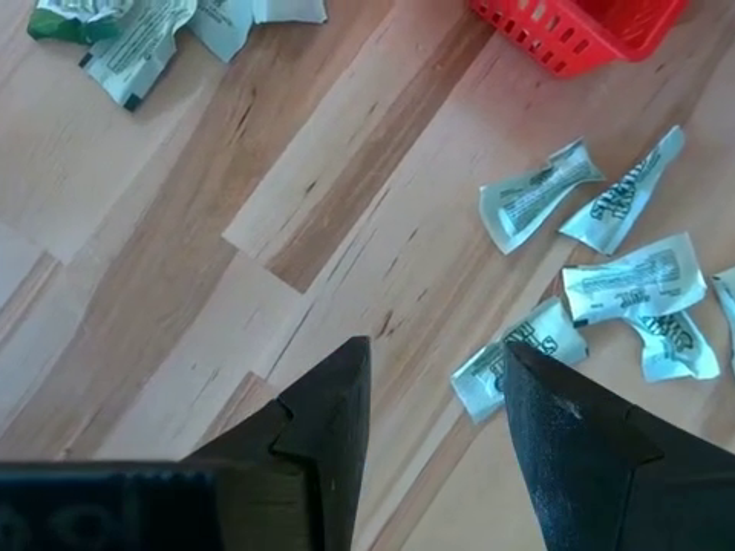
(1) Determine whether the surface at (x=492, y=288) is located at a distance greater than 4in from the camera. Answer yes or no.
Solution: yes
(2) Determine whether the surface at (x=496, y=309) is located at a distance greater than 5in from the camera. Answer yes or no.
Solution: yes
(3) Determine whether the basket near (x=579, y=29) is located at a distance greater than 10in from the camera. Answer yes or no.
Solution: no
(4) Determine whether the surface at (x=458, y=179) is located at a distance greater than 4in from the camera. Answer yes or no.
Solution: yes
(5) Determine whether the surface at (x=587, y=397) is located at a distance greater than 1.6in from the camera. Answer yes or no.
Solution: yes
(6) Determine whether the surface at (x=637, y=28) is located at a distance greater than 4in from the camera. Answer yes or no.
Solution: yes
